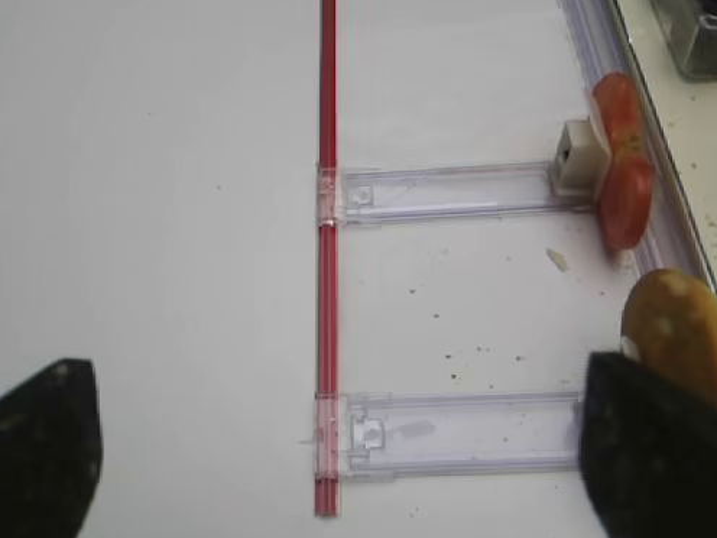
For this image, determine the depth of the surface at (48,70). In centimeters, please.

~48.5cm

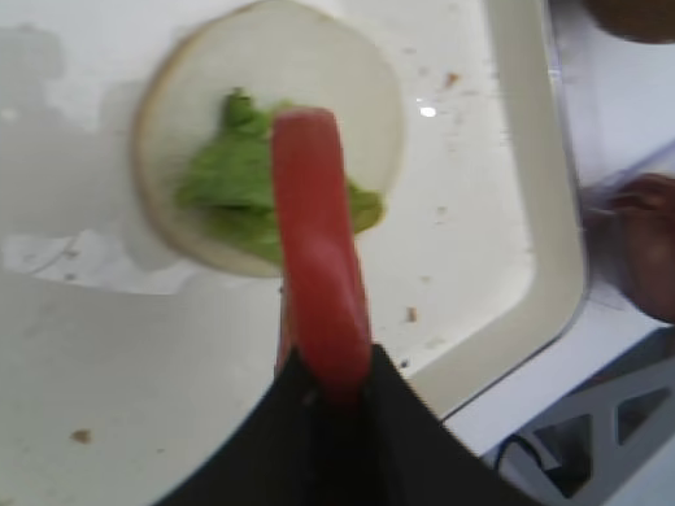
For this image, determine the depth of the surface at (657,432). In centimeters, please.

~42.4cm

